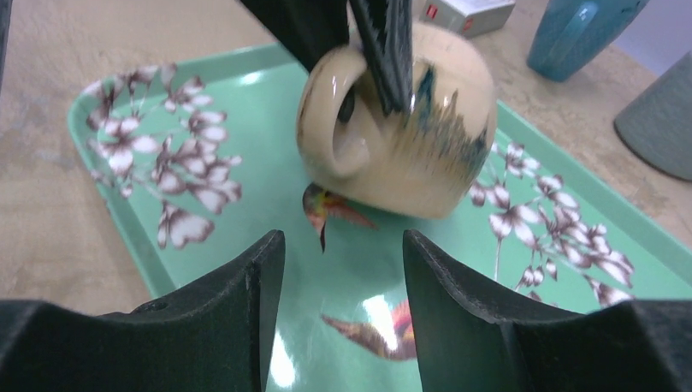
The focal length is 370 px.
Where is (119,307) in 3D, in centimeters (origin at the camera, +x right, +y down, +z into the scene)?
(-11.0, 5.4, 17.8)

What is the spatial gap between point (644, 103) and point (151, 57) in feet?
1.46

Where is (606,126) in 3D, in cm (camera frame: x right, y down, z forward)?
(27.1, -7.3, 38.2)

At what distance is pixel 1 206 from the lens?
0.20 m

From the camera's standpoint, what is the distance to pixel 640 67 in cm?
50.4

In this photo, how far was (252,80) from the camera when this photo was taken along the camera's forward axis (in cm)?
30.1

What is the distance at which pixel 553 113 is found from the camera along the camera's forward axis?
37.6 cm

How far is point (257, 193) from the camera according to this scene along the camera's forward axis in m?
0.23

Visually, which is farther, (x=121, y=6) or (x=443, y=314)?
(x=121, y=6)

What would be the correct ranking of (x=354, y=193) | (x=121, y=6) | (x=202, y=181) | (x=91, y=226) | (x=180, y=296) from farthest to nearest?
(x=121, y=6) > (x=202, y=181) > (x=91, y=226) > (x=354, y=193) > (x=180, y=296)

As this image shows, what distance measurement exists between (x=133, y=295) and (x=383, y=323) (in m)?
0.13

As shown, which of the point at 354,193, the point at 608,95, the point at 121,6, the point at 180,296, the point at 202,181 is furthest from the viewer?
the point at 608,95

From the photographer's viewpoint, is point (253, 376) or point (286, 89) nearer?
point (253, 376)

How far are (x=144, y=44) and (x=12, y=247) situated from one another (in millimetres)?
194

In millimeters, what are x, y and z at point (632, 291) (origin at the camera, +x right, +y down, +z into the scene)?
(192, 64, 245)

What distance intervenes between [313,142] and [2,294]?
0.17 m

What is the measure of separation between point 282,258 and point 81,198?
14.2 centimetres

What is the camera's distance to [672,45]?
19.66 inches

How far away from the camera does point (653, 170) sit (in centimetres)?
35.0

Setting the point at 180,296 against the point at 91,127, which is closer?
the point at 180,296

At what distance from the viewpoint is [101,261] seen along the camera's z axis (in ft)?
0.62

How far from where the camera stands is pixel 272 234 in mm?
136

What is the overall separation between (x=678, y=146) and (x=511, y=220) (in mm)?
205
